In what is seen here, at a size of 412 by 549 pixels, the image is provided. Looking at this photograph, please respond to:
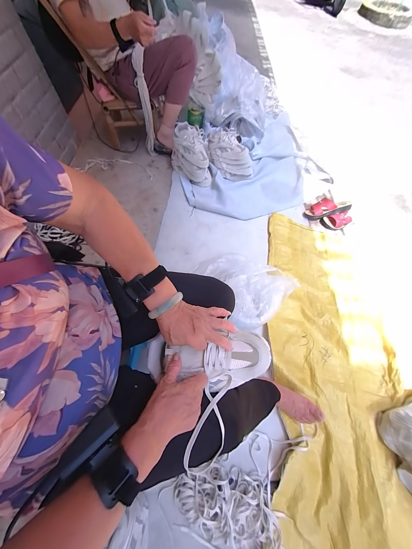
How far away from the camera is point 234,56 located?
4.258 ft

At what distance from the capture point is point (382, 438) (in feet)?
2.21

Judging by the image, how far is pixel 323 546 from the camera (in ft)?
1.82

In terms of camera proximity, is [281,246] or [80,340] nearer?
[80,340]

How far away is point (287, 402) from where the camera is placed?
626 mm

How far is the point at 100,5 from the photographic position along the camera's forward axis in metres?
0.78

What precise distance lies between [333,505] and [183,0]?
3.24 meters

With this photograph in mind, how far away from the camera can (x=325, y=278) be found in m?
0.92

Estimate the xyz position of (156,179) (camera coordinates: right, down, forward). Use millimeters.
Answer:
(-282, -540, 1120)

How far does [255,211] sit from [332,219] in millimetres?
426

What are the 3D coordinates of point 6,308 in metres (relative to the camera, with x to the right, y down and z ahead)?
(-0.167, 0.029, 0.165)

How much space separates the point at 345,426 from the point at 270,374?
11.45 inches

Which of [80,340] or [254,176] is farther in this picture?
[254,176]

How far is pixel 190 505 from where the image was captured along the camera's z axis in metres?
0.53

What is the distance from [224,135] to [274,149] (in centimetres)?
40.2

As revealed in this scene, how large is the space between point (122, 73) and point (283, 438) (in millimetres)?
1635

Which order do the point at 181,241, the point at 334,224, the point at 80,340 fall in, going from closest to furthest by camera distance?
the point at 80,340, the point at 181,241, the point at 334,224

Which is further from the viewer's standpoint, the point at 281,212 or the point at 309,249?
the point at 281,212

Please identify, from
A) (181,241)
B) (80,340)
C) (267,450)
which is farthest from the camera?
(181,241)

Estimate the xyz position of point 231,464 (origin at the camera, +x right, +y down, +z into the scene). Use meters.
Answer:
(0.079, 0.580, 0.600)

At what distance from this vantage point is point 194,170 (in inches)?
41.97

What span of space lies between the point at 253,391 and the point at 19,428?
1.564 feet

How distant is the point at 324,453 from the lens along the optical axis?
2.091 ft
